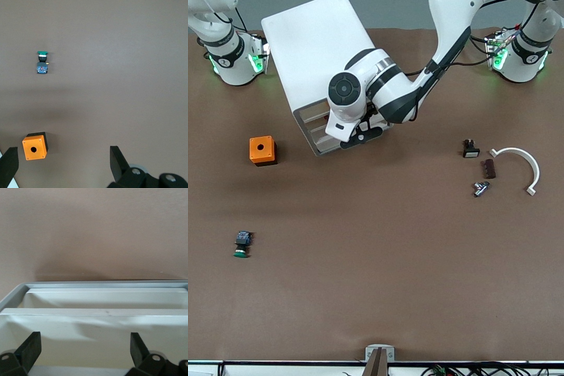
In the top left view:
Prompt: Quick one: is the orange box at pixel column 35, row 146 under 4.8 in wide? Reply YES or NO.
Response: YES

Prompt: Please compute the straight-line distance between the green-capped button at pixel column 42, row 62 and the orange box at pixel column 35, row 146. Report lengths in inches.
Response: 12

